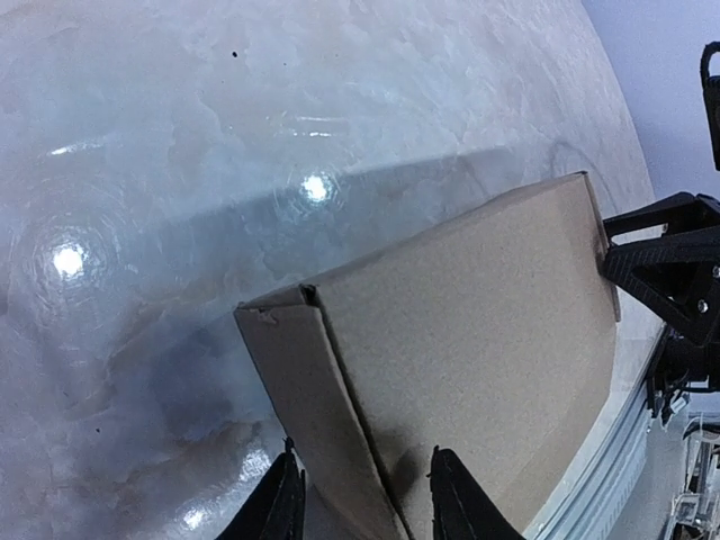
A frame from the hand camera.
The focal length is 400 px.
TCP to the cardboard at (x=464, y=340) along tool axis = 26 mm.
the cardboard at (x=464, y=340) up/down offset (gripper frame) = Up by 22 mm.
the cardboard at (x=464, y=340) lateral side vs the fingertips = Right.
